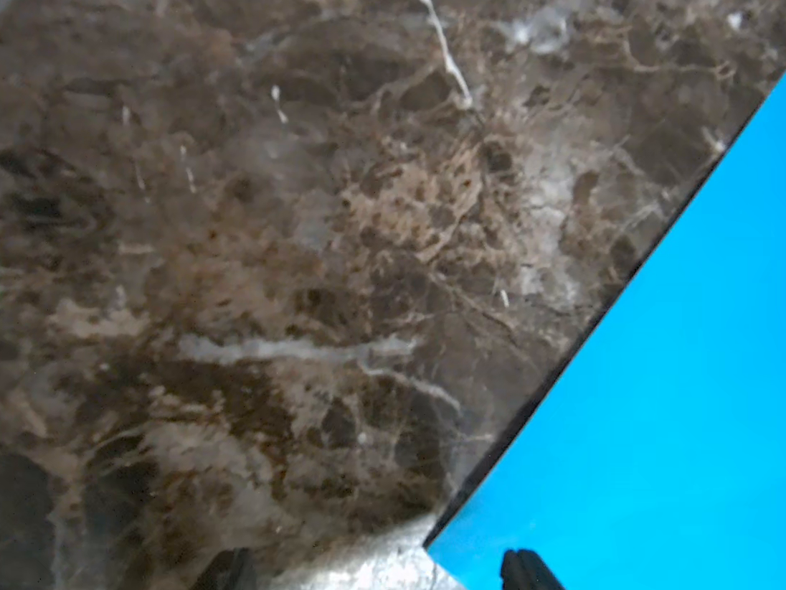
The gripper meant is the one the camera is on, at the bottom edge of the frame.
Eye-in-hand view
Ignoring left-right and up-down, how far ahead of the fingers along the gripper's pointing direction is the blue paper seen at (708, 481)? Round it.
3 centimeters

